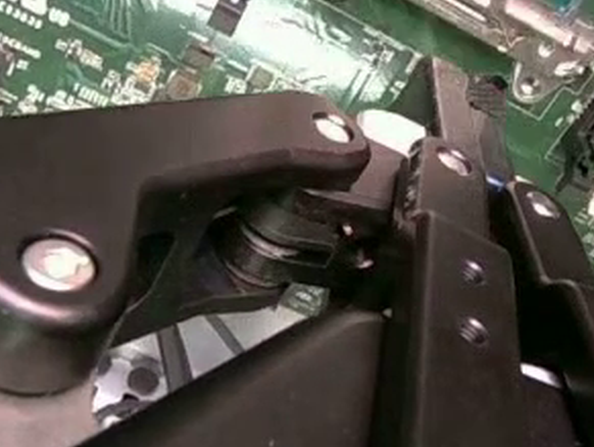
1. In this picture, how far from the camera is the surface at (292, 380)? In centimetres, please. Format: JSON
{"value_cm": 7.7}
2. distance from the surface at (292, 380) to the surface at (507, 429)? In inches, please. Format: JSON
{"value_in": 0.8}
